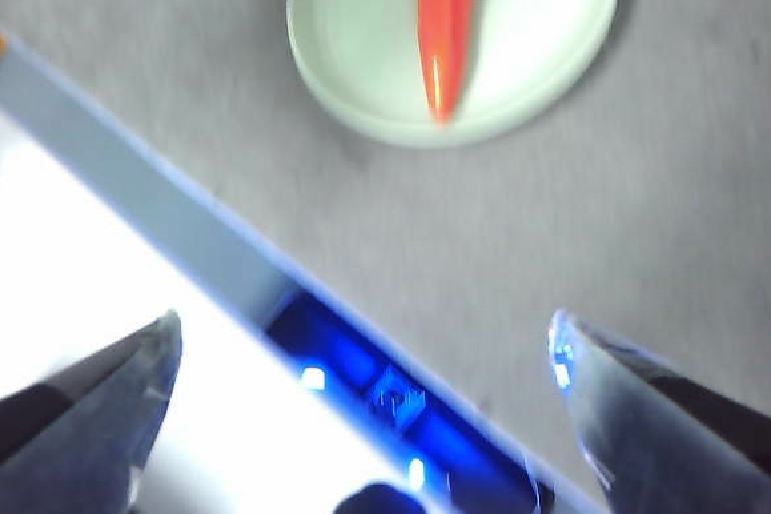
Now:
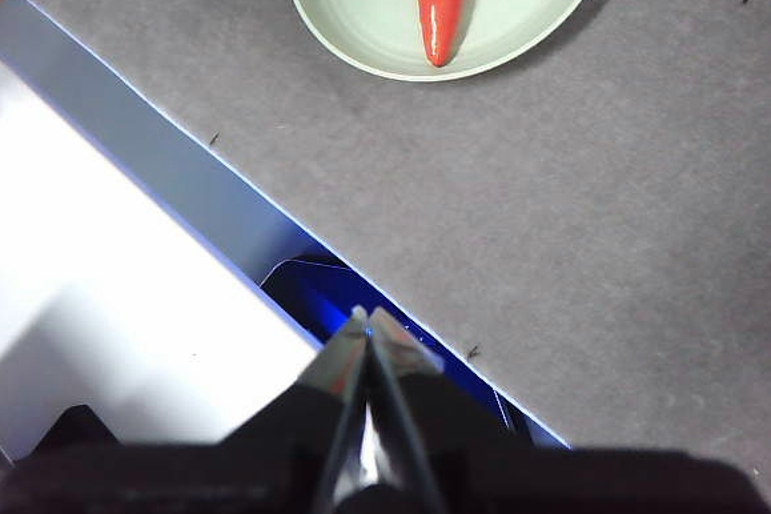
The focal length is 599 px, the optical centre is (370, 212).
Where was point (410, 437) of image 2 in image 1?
on the gripper
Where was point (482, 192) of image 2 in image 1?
[490, 243]
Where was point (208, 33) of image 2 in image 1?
[212, 89]
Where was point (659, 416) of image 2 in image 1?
hidden
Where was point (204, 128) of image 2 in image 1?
[210, 180]
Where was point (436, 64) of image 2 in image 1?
[439, 118]
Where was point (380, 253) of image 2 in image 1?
[389, 307]
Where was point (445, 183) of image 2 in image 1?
[452, 234]
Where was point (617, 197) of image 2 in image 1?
[626, 248]
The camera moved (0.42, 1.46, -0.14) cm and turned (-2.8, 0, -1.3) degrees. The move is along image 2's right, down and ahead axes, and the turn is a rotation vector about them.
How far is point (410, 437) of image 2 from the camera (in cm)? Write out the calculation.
Same point in image 1: it moves with the camera, so can't triangulate
Depth ≈ 8.4 cm
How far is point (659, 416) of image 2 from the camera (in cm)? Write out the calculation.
Same point in image 1: hidden, so can't triangulate
Depth ≈ 30.7 cm
